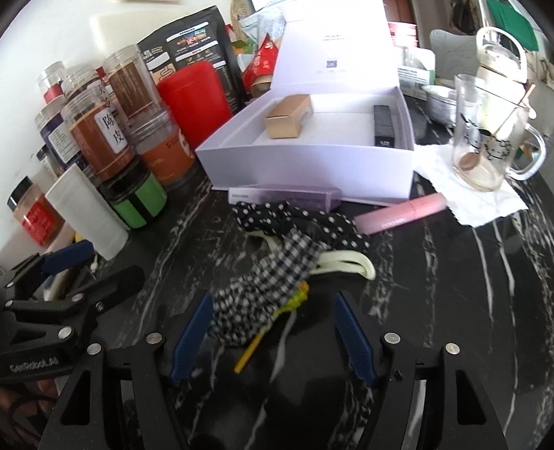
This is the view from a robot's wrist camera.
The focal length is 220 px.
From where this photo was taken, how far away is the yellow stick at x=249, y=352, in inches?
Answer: Close to 5.0 in.
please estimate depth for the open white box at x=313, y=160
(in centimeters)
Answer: It's roughly 18.4 cm from the lens.
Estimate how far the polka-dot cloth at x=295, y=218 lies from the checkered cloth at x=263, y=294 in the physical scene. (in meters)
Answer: 0.055 m or so.
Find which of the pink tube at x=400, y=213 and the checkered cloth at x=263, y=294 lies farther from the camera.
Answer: The pink tube is further.
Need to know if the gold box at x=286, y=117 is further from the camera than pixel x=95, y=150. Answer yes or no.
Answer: yes
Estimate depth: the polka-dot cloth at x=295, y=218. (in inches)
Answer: Approximately 5.8 in.
